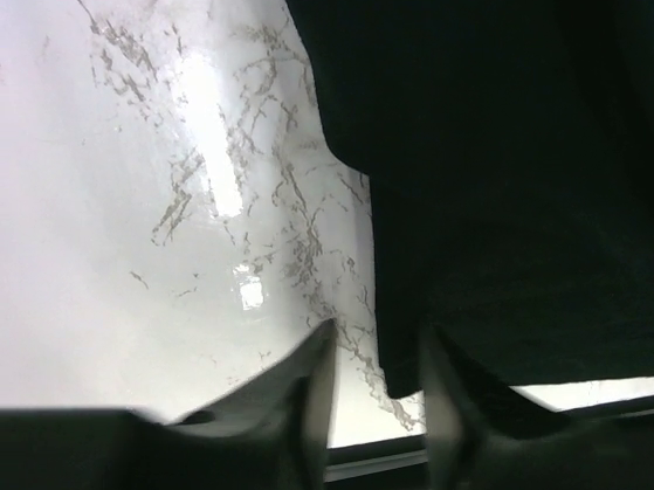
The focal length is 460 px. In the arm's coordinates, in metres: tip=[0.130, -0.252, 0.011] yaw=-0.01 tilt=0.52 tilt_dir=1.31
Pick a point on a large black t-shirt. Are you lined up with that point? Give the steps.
Large black t-shirt: at (550, 143)
Spot straight below the gripper: (374, 328)
Offset right in the picture ~ 0.051 m
Offset up in the picture ~ 0.059 m
Picture right, in the arm's axes = (cos(yaw), sin(yaw)) = (cos(-0.01), sin(-0.01)) = (1.000, -0.010)
Picture up, in the arm's axes = (-sin(yaw), cos(yaw)) = (0.010, 1.000)
Move = offset right * picture right + offset up * picture up = 0.051 * (1.000, -0.010) + 0.059 * (0.010, 1.000) = (0.052, 0.058) m
New position = tip + move = (0.130, -0.252) + (0.052, 0.058) = (0.182, -0.194) m
Length of the move = sqrt(0.052**2 + 0.058**2) = 0.078 m
Lined up (within 0.02 m)? 0.078 >= 0.02, so no
